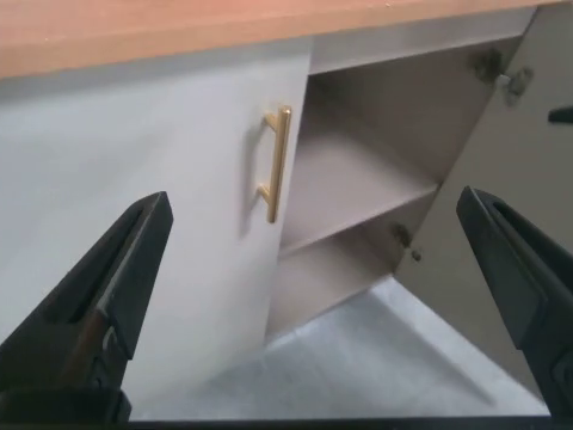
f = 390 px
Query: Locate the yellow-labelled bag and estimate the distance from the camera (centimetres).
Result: not in the image
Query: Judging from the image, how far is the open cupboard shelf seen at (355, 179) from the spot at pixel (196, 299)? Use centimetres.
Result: 37.4
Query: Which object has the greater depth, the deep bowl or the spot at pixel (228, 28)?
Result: no deep bowl in this image
